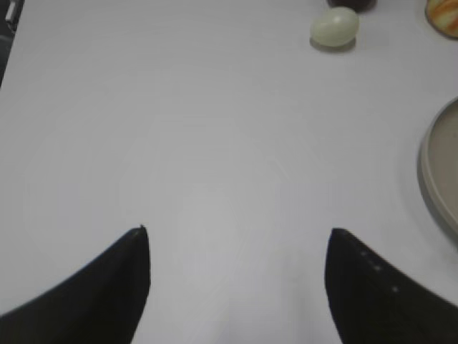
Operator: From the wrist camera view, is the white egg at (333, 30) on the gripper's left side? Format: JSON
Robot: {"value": false}
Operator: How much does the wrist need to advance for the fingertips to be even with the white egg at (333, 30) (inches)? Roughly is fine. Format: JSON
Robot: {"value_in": 14}
